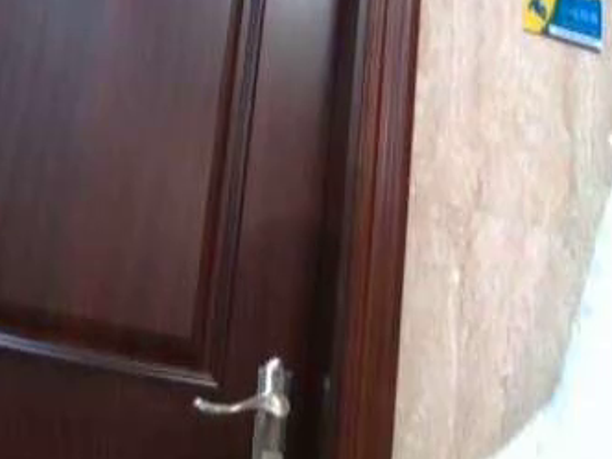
What's the depth to pixel (255,196)?
A: 0.810 metres B: 2.356 metres C: 1.381 metres D: 4.018 metres
A
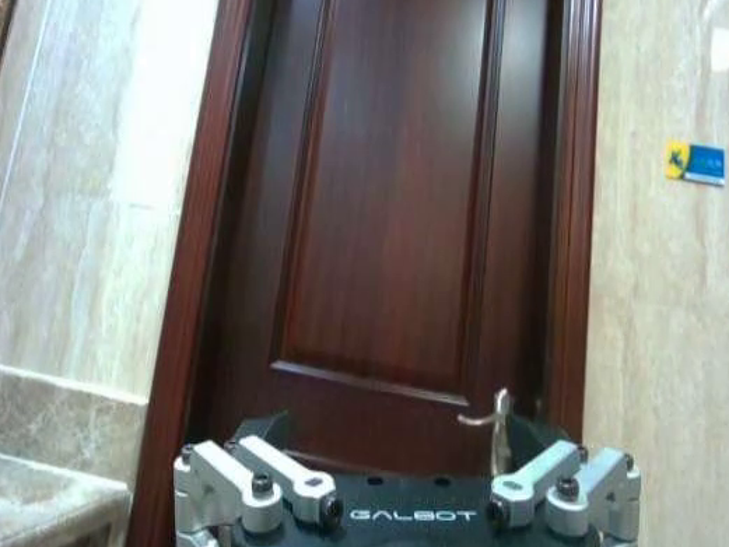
What's the depth to pixel (455,230)?
A: 1.017 metres B: 0.123 metres C: 0.504 metres D: 0.249 metres
A
